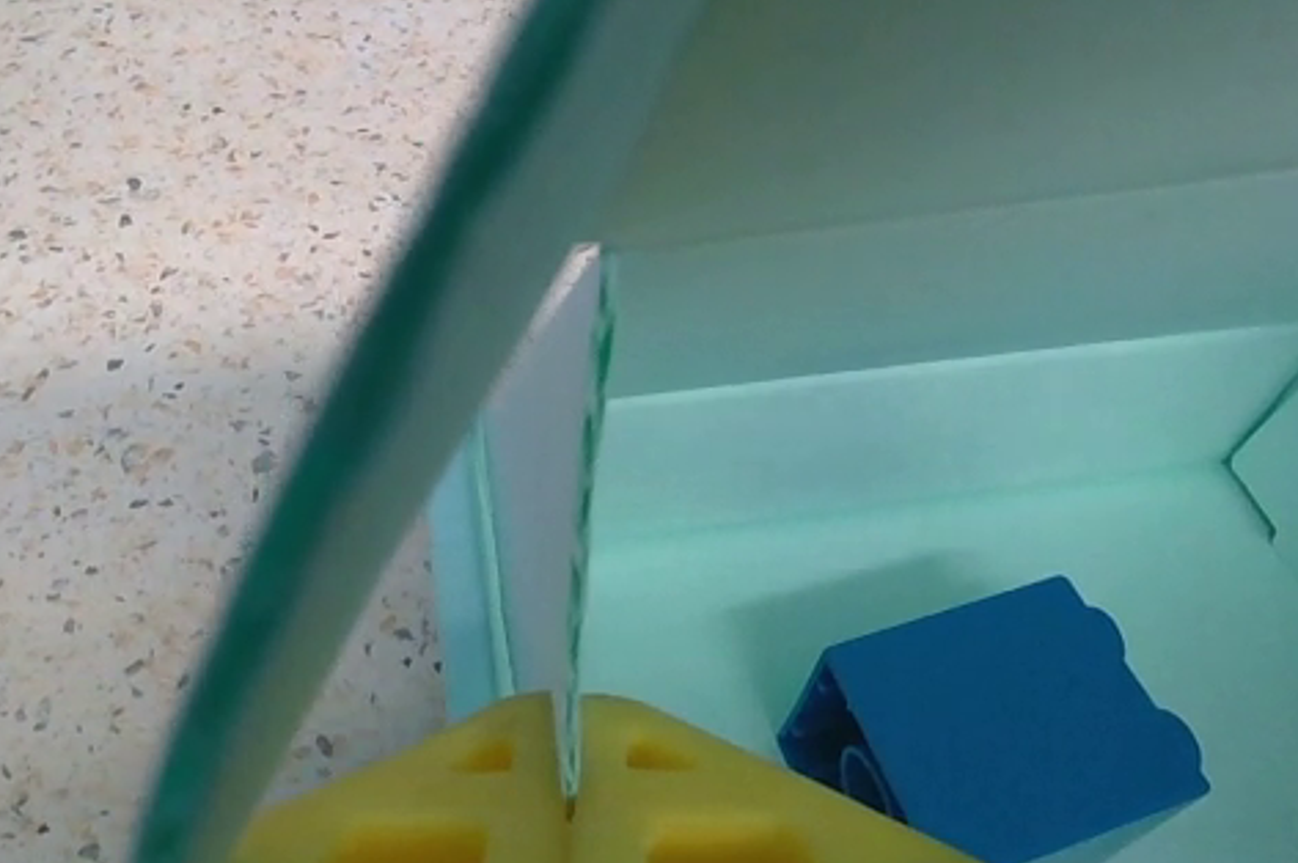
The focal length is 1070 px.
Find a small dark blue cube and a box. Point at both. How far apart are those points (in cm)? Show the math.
Small dark blue cube: pixel (991, 721), depth ~ 13.5 cm
Box: pixel (1109, 322), depth ~ 14.8 cm
Difference in the image plane ~ 5.6 cm
Depth difference = 14.8 - 13.5 = 1.3 cm
Total distance = sqrt(difference in the image plane**2 + depth difference**2) = sqrt(5.6**2 + 1.3**2) = 5.7 cm
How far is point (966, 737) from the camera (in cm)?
13.4
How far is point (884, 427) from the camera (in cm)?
16.7
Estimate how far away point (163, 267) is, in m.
0.224
